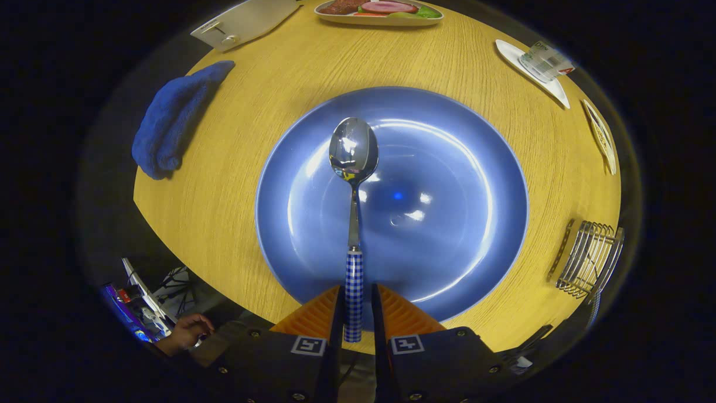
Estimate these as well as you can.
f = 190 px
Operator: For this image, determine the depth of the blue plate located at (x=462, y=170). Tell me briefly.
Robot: The distance from the camera to the blue plate located at (x=462, y=170) is 133 millimeters.
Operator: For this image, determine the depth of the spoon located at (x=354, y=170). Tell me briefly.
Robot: The distance from the camera to the spoon located at (x=354, y=170) is 132 millimeters.
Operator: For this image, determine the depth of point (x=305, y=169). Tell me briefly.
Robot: The distance from the camera to point (x=305, y=169) is 141 millimeters.
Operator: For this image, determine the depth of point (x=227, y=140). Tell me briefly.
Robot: The distance from the camera to point (x=227, y=140) is 163 millimeters.
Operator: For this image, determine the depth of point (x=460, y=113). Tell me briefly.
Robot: The distance from the camera to point (x=460, y=113) is 117 millimeters.
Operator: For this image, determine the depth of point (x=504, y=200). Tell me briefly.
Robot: The distance from the camera to point (x=504, y=200) is 122 millimeters.
